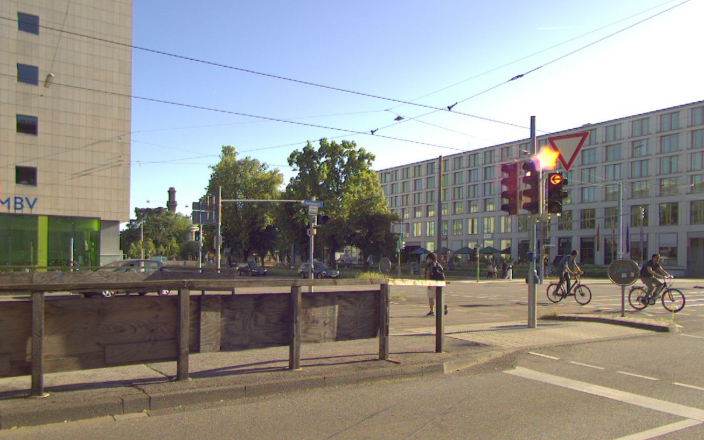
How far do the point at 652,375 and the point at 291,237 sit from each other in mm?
65861

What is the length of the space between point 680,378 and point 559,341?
263 cm

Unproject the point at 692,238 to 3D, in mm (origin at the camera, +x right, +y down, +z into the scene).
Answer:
(47487, 2773, 80722)

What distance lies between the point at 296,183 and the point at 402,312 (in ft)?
175

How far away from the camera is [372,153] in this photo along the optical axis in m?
69.0

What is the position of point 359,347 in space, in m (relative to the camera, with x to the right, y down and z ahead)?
(0.10, 1.85, 7.92)

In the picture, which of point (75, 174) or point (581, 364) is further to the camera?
point (75, 174)

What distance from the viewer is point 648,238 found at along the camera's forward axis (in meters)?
81.8

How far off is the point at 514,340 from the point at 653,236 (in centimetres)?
8233

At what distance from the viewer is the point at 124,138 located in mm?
37771

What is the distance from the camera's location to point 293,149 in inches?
2640

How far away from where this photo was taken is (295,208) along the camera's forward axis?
69413 mm

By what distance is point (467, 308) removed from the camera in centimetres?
1571

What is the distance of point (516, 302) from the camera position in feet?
59.7

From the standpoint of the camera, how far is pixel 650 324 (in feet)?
40.5

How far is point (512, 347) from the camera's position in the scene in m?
8.92

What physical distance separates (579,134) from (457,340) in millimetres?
4997

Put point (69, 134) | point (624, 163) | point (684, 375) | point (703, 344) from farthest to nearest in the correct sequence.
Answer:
point (624, 163), point (69, 134), point (703, 344), point (684, 375)

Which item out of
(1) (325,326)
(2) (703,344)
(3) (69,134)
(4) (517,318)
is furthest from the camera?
(3) (69,134)

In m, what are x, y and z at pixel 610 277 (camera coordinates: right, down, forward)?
(6.42, 1.43, 14.11)

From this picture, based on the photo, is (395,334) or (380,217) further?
(380,217)

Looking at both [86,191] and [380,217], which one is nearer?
[86,191]

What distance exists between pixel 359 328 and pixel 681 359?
4.98 m
